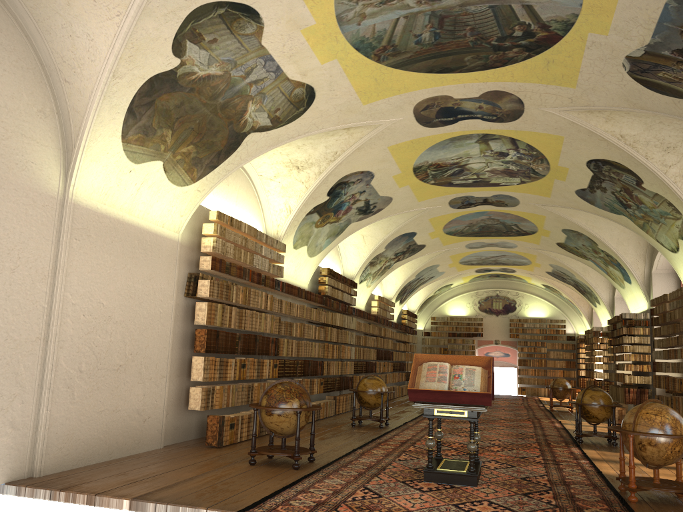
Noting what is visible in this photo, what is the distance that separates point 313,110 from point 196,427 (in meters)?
7.16

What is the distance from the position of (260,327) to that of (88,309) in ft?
18.0

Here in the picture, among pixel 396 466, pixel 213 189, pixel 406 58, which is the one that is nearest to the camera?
pixel 396 466

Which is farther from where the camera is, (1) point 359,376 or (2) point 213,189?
(1) point 359,376

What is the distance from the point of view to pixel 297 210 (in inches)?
626

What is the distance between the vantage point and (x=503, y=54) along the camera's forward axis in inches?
425

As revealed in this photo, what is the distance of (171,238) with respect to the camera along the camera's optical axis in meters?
11.7

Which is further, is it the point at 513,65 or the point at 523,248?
the point at 523,248

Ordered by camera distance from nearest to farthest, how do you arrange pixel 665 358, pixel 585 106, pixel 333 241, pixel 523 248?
1. pixel 585 106
2. pixel 665 358
3. pixel 333 241
4. pixel 523 248

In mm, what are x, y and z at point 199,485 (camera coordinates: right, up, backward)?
(-1990, -3046, -8265)

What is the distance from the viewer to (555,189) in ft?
58.5

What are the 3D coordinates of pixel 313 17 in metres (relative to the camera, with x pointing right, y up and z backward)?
(-0.44, 3.99, -9.41)

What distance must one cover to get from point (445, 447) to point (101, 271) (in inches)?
311

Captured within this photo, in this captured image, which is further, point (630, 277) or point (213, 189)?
point (630, 277)

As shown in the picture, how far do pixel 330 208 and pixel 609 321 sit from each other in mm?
13422

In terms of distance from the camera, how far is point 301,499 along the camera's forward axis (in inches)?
300

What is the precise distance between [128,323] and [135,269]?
3.16 ft

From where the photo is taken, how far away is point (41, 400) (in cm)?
850

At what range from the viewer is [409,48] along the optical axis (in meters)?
10.7

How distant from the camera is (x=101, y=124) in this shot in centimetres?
896

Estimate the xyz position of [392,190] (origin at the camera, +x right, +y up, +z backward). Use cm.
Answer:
(157, 239, -1823)

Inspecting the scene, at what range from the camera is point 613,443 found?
47.5 ft

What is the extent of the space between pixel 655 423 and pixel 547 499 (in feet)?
6.24
